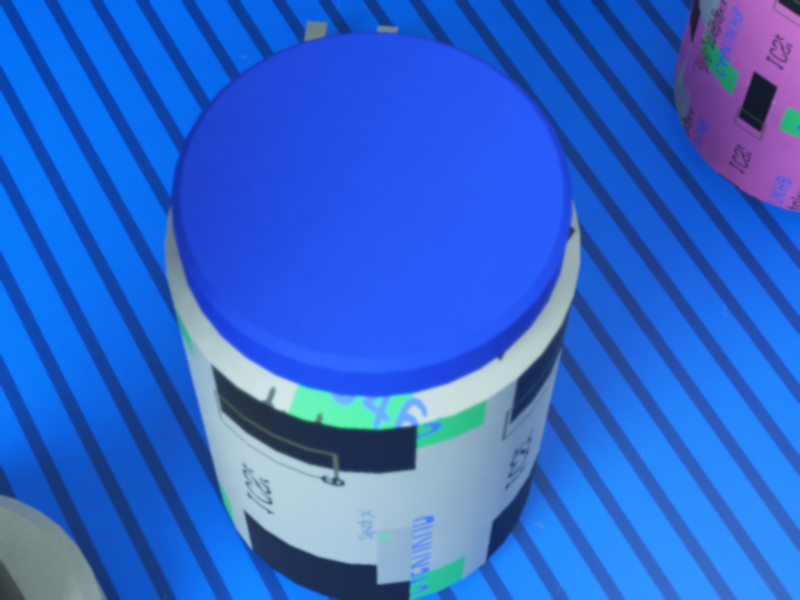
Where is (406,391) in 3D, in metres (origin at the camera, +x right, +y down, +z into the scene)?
(0.001, 0.018, 0.300)

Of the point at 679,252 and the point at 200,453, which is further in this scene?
the point at 679,252

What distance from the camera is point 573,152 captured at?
47.9 cm

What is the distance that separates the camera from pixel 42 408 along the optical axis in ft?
1.43

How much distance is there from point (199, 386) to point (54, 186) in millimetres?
153

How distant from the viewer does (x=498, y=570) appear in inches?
16.35

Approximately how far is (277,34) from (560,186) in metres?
0.21

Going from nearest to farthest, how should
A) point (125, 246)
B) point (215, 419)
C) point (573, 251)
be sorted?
1. point (573, 251)
2. point (215, 419)
3. point (125, 246)

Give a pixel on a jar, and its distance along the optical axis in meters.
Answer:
[373,306], 0.296 meters

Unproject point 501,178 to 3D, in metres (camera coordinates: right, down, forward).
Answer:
(0.020, -0.024, 0.310)

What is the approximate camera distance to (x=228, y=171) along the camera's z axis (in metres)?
0.31

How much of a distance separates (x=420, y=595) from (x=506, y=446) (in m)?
0.08

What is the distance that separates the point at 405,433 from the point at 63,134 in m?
0.21

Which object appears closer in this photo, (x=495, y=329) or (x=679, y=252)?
(x=495, y=329)

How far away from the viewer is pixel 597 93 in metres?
0.49

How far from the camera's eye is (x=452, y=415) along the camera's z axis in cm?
30.7

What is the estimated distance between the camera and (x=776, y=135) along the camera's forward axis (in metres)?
0.44

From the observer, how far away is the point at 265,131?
0.31m
